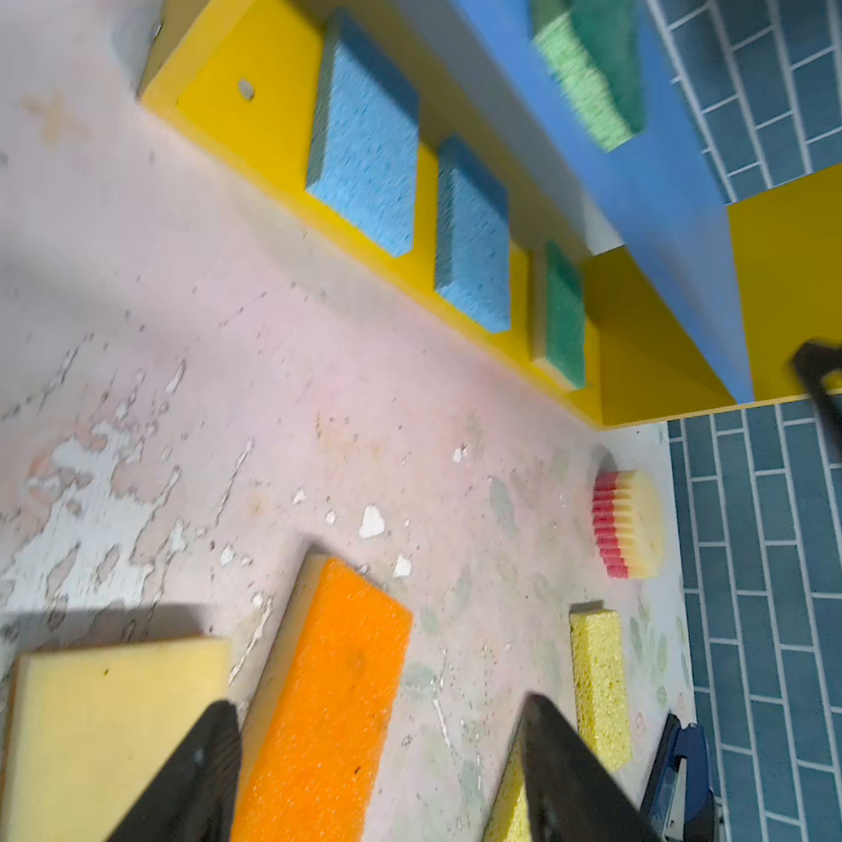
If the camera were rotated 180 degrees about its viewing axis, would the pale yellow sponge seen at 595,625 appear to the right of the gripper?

no

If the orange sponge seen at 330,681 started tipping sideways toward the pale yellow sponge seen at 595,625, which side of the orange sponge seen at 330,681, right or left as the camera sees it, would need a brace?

right

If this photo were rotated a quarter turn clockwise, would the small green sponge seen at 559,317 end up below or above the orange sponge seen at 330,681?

below

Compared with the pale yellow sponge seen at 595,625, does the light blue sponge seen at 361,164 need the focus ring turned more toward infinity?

no

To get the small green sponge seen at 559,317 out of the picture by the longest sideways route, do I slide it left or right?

left

